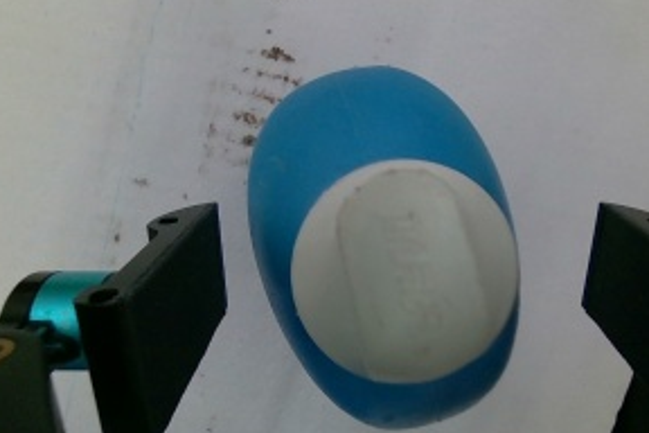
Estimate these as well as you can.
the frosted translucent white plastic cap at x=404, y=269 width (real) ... 3.1 cm.
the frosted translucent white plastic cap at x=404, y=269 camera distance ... 5.9 cm.
